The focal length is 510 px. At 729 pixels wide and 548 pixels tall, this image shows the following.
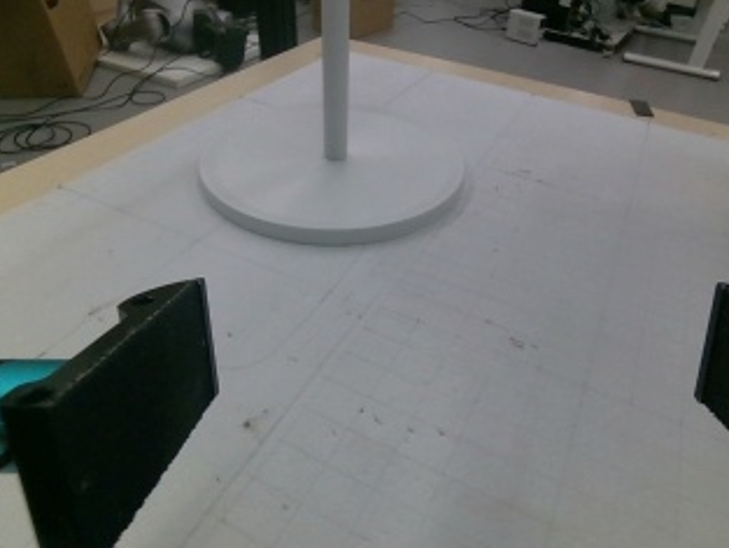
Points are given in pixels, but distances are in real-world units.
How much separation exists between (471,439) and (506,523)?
4.0 centimetres

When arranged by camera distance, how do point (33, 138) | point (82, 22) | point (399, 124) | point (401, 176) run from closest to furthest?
1. point (401, 176)
2. point (399, 124)
3. point (33, 138)
4. point (82, 22)

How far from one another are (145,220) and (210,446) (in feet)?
0.624

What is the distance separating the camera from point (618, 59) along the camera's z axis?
2.865 meters

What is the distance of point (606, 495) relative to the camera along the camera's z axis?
211 mm

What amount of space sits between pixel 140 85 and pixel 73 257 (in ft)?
6.910

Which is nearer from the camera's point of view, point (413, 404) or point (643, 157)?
point (413, 404)

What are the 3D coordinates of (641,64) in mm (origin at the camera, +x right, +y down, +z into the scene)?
(1620, -1228, 2814)

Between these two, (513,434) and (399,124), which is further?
(399,124)

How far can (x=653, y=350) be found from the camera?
275 mm

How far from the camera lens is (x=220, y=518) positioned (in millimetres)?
203

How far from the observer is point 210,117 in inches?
19.25

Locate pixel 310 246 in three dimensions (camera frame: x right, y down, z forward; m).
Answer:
(-0.035, -0.019, 0.342)

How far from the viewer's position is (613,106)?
0.588 metres

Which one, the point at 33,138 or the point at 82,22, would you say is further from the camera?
the point at 82,22

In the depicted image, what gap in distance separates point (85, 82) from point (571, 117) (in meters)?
2.128

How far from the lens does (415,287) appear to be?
31.2cm

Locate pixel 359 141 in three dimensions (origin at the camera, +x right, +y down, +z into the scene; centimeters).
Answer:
(-0.3, -11.4, 43.7)

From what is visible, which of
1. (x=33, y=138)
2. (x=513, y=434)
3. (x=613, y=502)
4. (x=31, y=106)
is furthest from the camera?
(x=31, y=106)

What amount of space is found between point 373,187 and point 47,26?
2038 mm

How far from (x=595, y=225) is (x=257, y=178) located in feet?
0.847

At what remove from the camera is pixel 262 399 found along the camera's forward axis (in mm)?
246

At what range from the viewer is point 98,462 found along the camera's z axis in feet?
0.216
